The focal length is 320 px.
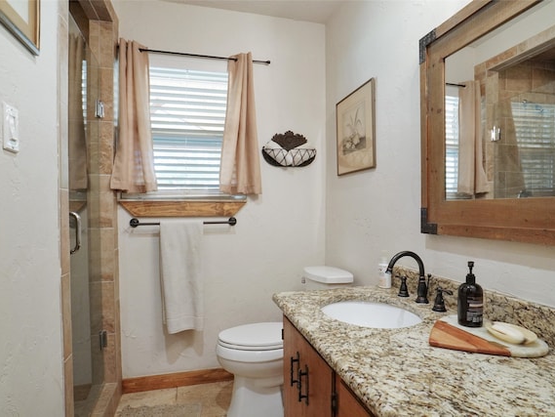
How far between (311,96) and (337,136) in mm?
446

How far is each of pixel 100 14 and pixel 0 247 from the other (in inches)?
64.4

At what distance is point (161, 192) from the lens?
6.99 ft

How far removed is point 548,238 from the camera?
0.82 metres

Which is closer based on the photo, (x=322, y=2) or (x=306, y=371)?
(x=306, y=371)

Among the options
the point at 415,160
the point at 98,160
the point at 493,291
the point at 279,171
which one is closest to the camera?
the point at 493,291

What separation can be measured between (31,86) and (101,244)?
3.85 feet

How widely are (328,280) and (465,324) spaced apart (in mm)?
969

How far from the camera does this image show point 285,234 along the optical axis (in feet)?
7.65

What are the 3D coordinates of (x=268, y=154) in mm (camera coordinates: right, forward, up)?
(-60, 2252, 376)

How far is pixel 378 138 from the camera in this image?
65.2 inches

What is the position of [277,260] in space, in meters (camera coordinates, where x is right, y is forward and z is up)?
(0.00, 2.32, -0.37)

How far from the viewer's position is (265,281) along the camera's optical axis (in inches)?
90.3

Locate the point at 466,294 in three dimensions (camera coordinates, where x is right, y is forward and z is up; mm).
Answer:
(553, 924, -251)

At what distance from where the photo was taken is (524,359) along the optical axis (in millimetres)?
737

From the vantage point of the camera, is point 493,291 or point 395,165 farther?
point 395,165

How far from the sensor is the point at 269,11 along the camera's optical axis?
2.21 metres

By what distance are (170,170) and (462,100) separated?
1.72 metres

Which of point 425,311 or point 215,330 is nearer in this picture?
point 425,311

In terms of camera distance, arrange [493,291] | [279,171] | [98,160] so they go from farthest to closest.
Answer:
[279,171] > [98,160] > [493,291]

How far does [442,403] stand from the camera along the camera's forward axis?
0.57 m

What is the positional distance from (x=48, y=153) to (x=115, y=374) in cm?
151

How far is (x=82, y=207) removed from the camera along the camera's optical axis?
5.36ft
